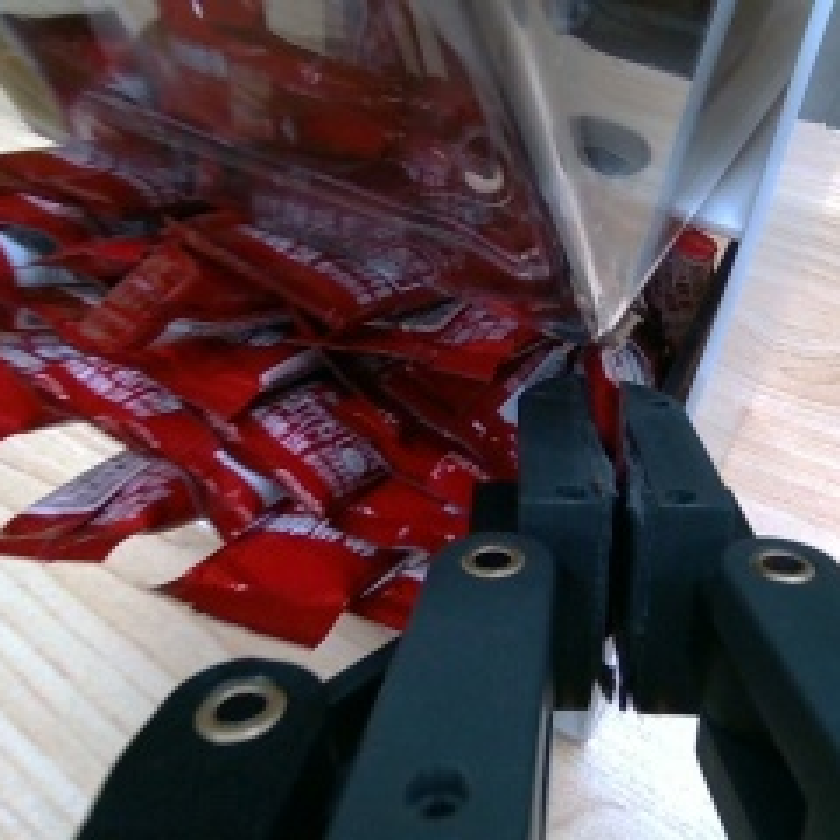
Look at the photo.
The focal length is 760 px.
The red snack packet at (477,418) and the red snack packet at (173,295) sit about 2 inches from each other.
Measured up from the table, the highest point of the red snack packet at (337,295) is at 5 inches.
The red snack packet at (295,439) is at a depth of 5 inches.
